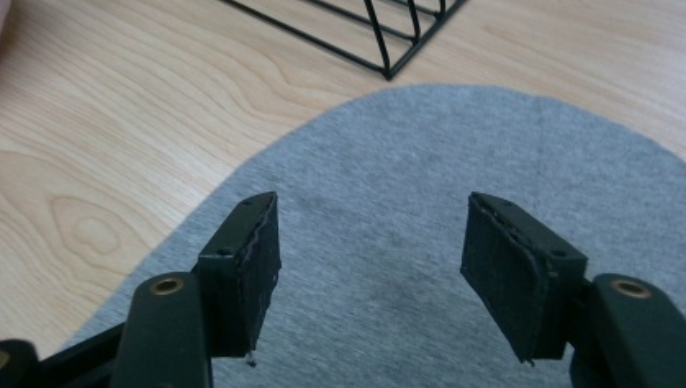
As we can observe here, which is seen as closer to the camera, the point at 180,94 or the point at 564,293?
the point at 564,293

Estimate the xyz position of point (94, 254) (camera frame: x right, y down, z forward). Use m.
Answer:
(-0.105, 0.026, 0.149)

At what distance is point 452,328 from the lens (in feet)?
0.434

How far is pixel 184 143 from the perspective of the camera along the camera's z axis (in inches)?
7.04

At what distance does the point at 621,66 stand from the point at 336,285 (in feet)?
0.670

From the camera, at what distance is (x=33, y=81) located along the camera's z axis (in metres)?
0.203

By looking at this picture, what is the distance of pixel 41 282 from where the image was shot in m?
0.143

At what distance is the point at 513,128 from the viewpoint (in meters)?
0.174

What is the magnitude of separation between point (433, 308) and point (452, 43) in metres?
0.159

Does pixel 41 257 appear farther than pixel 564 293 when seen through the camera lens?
Yes

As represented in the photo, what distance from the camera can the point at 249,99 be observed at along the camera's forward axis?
19.3cm

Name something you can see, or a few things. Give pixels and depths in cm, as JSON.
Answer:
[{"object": "grey beanie", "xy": [452, 138], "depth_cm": 17.3}]

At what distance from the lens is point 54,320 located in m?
0.136

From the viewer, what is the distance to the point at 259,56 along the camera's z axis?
211mm

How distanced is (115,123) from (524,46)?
0.236 meters

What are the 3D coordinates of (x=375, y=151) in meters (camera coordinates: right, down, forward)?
(0.016, -0.020, 0.169)

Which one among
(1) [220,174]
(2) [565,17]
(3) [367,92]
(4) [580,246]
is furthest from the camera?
(2) [565,17]

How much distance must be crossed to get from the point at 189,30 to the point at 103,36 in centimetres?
5.4
